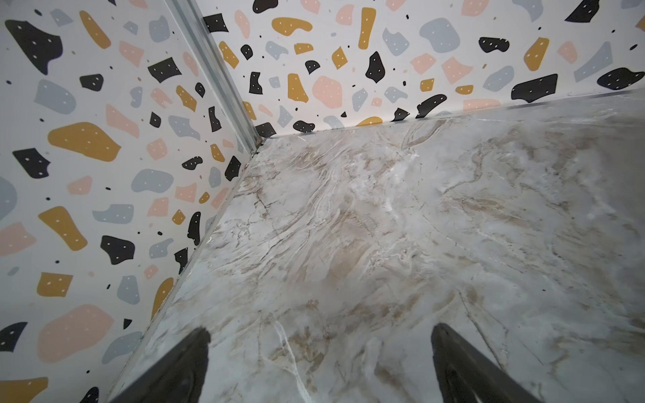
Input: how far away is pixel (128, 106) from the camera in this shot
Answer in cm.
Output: 30.9 cm.
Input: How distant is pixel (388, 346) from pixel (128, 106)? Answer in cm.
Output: 41.8 cm.
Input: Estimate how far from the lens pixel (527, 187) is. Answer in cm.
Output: 25.5 cm.
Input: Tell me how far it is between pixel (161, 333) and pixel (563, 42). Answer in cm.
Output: 63.4 cm.
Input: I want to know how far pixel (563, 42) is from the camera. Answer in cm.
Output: 31.6 cm.
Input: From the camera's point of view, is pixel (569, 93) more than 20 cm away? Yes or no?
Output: Yes.
